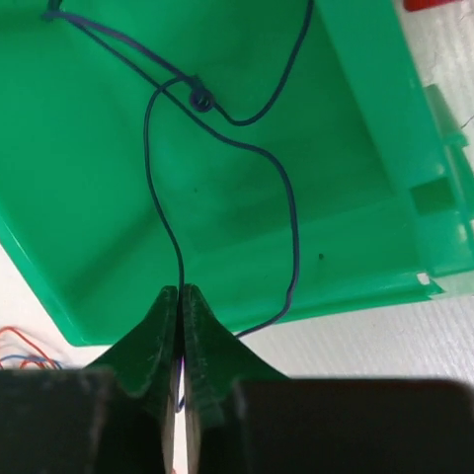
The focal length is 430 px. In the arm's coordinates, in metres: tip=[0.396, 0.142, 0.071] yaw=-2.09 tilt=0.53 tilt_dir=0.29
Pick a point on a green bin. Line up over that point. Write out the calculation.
Green bin: at (26, 103)
Spot straight below the gripper: (228, 227)
Error right in the picture ~ -0.060 m
Error up in the picture ~ 0.059 m
Picture right, in the arm's axes = (cos(yaw), sin(yaw)) = (cos(-2.09), sin(-2.09)) = (-0.496, -0.868)
Picture up, in the arm's axes = (-sin(yaw), cos(yaw)) = (0.868, -0.496)
Move = error right * picture right + error up * picture up = -0.060 * (-0.496, -0.868) + 0.059 * (0.868, -0.496) = (0.081, 0.023) m
New position = tip + move = (0.396, 0.142) + (0.081, 0.023) = (0.477, 0.165) m
Length of the move = sqrt(0.081**2 + 0.023**2) = 0.084 m
Lined up already (within 0.02 m)? 0.084 >= 0.02, so no
